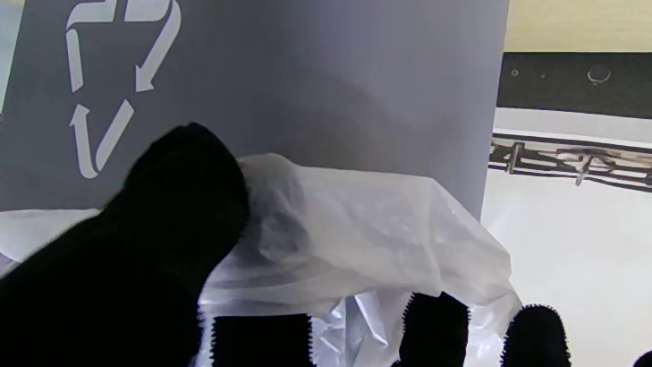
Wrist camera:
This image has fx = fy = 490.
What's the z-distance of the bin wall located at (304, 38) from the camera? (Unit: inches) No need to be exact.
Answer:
6
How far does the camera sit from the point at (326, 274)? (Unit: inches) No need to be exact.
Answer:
4
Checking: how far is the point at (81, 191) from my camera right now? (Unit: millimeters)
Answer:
172
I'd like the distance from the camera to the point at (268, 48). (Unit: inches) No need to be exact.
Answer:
6
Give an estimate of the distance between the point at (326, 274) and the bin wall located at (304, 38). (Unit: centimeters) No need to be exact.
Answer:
7
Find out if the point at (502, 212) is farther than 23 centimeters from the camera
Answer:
yes
